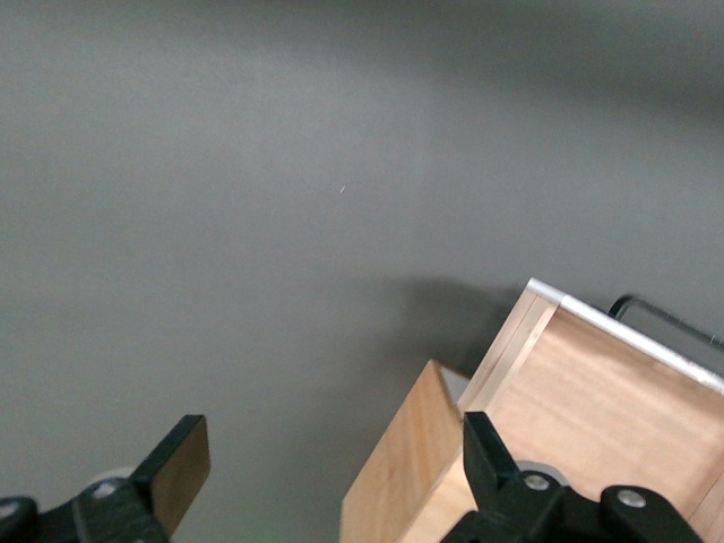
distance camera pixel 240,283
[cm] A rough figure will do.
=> 58 centimeters.
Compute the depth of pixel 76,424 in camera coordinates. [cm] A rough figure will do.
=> 63 centimeters.
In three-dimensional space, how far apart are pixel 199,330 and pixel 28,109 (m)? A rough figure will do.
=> 0.34 meters.
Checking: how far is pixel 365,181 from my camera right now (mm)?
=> 548 millimeters.
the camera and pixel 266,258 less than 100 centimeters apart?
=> Yes.
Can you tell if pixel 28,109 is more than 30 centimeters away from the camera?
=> Yes.
